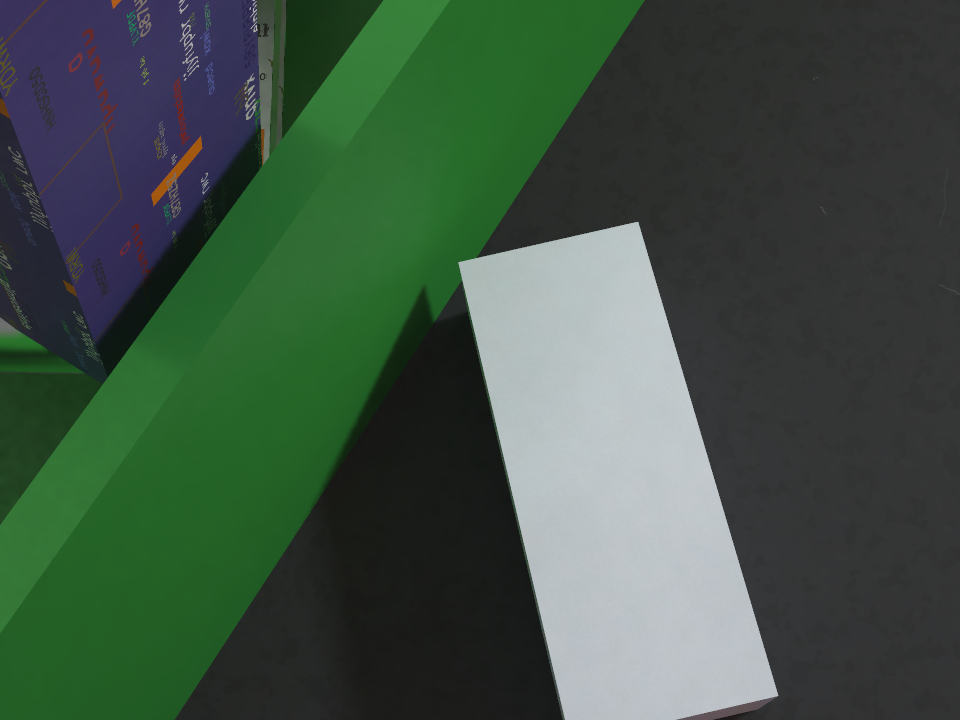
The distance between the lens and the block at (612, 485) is 31.7 cm.
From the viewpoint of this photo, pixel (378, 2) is 41.1 cm away.
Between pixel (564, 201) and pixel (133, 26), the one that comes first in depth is pixel (133, 26).
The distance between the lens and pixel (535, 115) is 36.3 cm.
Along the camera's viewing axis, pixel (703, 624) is 30.3 cm out.
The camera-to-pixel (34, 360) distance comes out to 29.1 cm.
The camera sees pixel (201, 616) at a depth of 31.7 cm.
